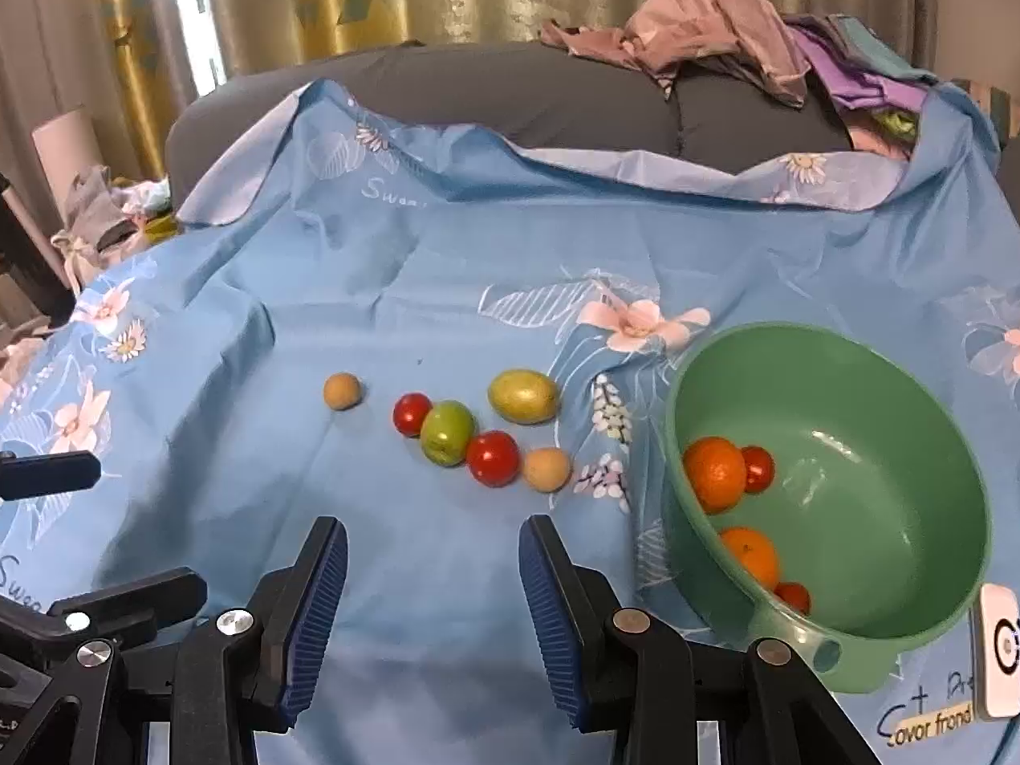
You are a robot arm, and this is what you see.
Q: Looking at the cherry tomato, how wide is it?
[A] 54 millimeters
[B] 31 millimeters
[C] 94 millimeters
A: B
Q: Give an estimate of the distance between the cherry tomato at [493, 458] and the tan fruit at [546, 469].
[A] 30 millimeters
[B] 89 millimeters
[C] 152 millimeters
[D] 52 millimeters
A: A
